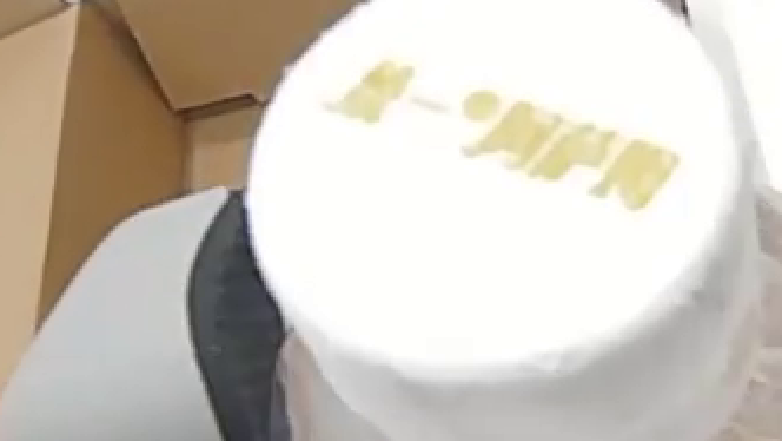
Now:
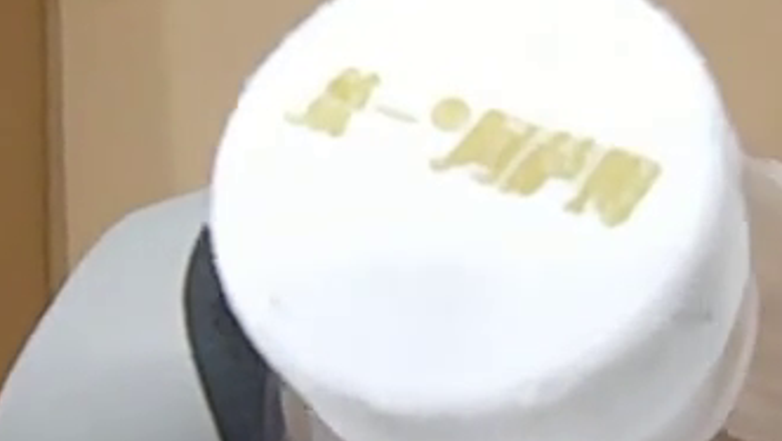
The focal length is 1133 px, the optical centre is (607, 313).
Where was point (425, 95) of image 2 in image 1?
moved
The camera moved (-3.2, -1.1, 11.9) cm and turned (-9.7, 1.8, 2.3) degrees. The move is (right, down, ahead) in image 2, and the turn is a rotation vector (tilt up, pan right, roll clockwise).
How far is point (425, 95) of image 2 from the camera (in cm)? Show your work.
In image 1: it moved, so can't triangulate
Estimated depth ≈ 8.7 cm
